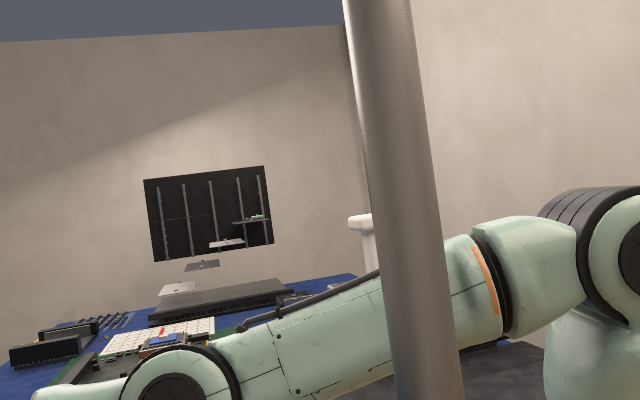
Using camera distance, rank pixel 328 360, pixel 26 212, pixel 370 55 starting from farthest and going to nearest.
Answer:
1. pixel 26 212
2. pixel 328 360
3. pixel 370 55

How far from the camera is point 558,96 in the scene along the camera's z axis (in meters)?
1.89

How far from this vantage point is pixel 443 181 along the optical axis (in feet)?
9.52

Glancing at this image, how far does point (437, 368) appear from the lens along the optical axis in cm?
21.2

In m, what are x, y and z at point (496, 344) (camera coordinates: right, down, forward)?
(0.494, 0.404, 1.327)

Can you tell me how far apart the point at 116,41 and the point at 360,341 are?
164.08 inches

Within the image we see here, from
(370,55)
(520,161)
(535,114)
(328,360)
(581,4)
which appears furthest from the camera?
(520,161)

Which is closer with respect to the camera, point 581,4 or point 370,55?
point 370,55

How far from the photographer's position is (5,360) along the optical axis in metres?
3.68

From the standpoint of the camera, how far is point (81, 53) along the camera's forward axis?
385.8cm

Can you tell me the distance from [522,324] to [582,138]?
166.0 cm

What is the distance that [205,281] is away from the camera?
158.62 inches

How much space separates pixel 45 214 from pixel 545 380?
4.08 meters

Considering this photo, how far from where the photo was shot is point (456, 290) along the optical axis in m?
0.41

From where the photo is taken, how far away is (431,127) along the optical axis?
2959mm

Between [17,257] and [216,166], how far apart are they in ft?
5.55

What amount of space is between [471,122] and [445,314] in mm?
2466

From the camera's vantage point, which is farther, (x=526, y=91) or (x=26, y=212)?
(x=26, y=212)

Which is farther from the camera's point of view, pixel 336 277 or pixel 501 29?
pixel 336 277

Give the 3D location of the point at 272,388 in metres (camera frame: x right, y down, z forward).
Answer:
(-0.040, 0.157, 0.395)

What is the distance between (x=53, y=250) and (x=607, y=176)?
149.64 inches

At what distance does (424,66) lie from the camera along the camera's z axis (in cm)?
294.1

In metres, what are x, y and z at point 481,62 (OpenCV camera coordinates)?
(0.804, -0.684, 2.361)
